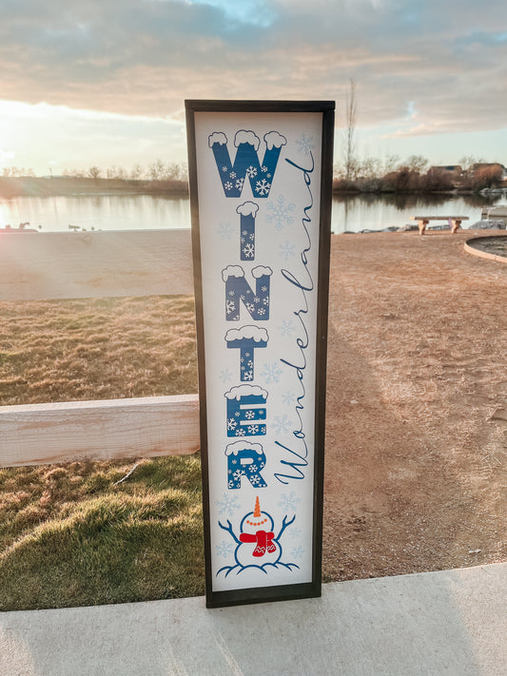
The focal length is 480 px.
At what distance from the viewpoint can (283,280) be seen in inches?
75.2

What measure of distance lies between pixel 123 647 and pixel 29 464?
89 cm

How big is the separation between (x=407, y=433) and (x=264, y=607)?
222 cm

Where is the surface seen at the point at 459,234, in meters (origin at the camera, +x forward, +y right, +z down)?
(14.91, 6.40, -3.22)

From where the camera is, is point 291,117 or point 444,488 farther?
point 444,488

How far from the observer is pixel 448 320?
6.73 meters

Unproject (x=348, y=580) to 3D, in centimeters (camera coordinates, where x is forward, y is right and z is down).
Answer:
(247, 49, 125)

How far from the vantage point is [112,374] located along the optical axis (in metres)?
4.98

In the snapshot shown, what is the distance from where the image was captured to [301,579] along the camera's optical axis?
2.29m

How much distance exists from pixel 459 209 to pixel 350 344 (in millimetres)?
28823

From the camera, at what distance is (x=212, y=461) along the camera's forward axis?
2094mm

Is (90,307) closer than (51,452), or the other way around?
(51,452)

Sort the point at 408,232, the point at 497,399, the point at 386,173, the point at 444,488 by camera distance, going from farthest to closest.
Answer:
the point at 386,173, the point at 408,232, the point at 497,399, the point at 444,488

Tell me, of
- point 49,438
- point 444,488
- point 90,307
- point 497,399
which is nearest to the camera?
point 49,438

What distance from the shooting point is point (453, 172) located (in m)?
47.7

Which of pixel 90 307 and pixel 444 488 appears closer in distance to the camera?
pixel 444 488

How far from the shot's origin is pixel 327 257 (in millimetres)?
1890

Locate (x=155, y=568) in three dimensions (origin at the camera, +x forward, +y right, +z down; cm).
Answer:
(249, -51, 119)

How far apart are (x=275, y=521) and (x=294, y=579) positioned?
0.34 metres

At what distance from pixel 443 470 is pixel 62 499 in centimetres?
267

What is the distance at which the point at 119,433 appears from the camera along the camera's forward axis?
2.17 m

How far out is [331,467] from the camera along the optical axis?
3.61 metres

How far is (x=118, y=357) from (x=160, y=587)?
339cm
